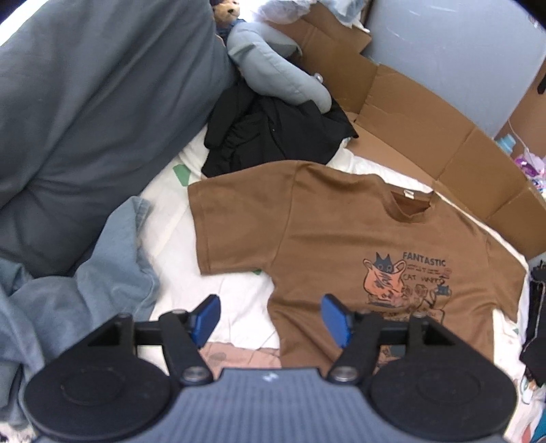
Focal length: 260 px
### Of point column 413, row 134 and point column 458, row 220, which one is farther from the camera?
Point column 413, row 134

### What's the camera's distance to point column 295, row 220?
425 mm

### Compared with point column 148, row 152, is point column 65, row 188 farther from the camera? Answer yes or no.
No

